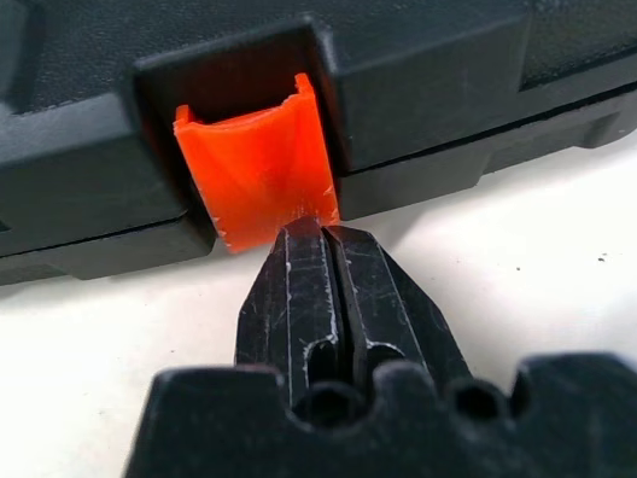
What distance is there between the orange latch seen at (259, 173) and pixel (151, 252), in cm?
4.1 centimetres
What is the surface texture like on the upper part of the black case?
Rough and pebbled
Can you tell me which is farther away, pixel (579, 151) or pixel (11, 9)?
pixel (579, 151)
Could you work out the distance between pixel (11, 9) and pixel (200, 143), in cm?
4.2 centimetres
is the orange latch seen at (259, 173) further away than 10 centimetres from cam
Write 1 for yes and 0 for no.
0
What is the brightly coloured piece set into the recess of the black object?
It looks like an orange plastic latch.
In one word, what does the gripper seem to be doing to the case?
Unlatching
